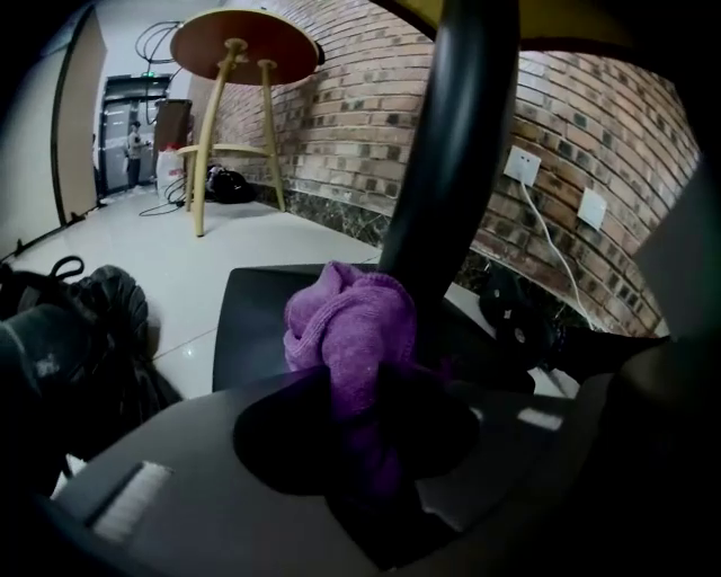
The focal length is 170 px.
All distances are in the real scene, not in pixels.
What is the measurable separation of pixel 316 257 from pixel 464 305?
0.414 m

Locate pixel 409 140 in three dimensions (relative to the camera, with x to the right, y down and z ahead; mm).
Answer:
(172, -467, 435)

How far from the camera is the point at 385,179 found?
0.532m

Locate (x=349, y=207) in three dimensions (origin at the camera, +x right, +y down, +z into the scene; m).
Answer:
(-0.025, -0.306, 0.635)

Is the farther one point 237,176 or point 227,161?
point 227,161

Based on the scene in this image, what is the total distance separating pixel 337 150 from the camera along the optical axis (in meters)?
0.581

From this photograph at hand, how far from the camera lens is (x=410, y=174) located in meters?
0.112

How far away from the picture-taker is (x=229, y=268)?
31.2 cm

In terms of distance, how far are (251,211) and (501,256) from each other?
1.073 meters

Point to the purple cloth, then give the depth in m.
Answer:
(348, 338), 0.091 m

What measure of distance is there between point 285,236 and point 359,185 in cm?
33.5

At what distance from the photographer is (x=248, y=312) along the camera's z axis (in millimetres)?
183

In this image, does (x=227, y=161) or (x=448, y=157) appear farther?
(x=227, y=161)

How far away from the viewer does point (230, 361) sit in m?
0.134

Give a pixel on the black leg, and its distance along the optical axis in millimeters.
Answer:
[450,170], 93 millimeters

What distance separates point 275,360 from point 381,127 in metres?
0.712

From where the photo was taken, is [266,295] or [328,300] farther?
[266,295]

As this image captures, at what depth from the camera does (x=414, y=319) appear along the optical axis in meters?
0.110

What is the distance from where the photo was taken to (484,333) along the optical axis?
0.875ft
